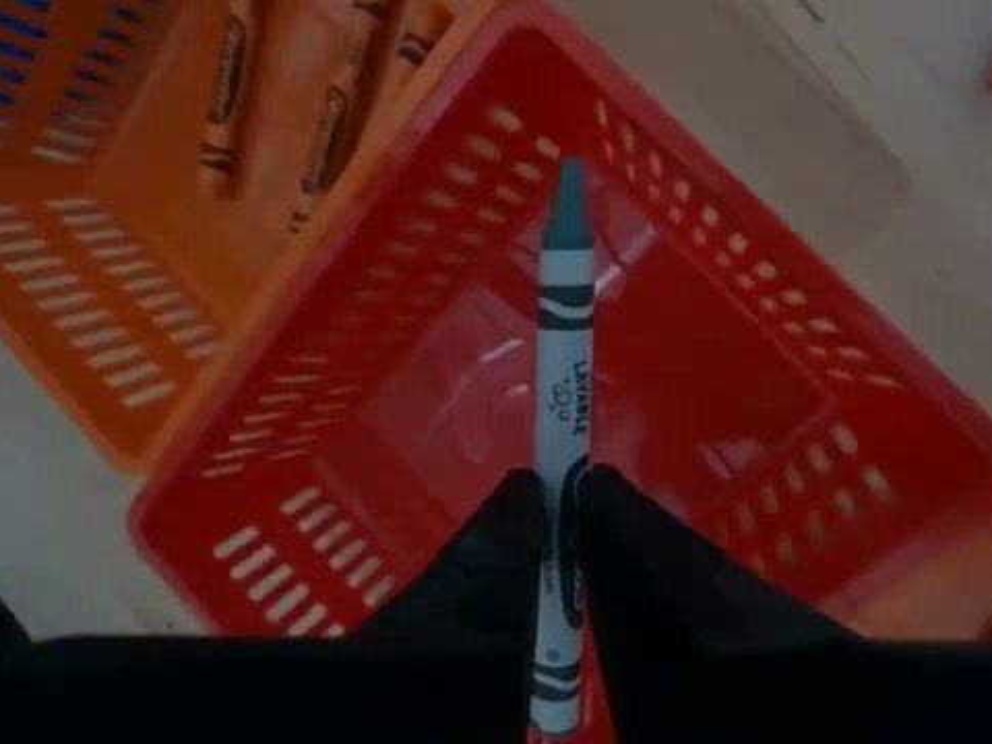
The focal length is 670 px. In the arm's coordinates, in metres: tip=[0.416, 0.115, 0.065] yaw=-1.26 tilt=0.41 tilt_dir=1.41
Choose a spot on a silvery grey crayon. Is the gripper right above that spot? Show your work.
Silvery grey crayon: at (561, 354)
Spot straight below the gripper: (638, 406)
Offset right in the image: about 0.002 m
Offset up in the image: about 0.022 m
Image right, in the arm's axes = (cos(yaw), sin(yaw)) = (cos(-1.26), sin(-1.26)) = (0.306, -0.952)
Image up, in the arm's axes = (-sin(yaw), cos(yaw)) = (0.952, 0.306)
Move = offset right * image right + offset up * image up = 0.002 * (0.306, -0.952) + 0.022 * (0.952, 0.306) = (0.022, 0.005) m
Target = tip + move = (0.416, 0.115) + (0.022, 0.005) = (0.438, 0.120) m
Distance to move = sqrt(0.022^2 + 0.005^2) = 0.023 m
Lined up (within 0.02 m)? 0.023 >= 0.02, so no
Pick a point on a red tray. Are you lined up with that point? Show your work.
Red tray: at (804, 393)
Spot straight below the gripper: (638, 406)
Offset right in the image: about 0.039 m
Offset up in the image: about 0.005 m
Image right, in the arm's axes = (cos(yaw), sin(yaw)) = (cos(-1.26), sin(-1.26)) = (0.306, -0.952)
Image up, in the arm's axes = (-sin(yaw), cos(yaw)) = (0.952, 0.306)
Move = offset right * image right + offset up * image up = 0.039 * (0.306, -0.952) + 0.005 * (0.952, 0.306) = (0.017, -0.036) m
Target = tip + move = (0.416, 0.115) + (0.017, -0.036) = (0.433, 0.079) m
Distance to move = sqrt(0.017^2 + (-0.036)^2) = 0.040 m
Lined up (within 0.02 m)? 0.040 >= 0.02, so no
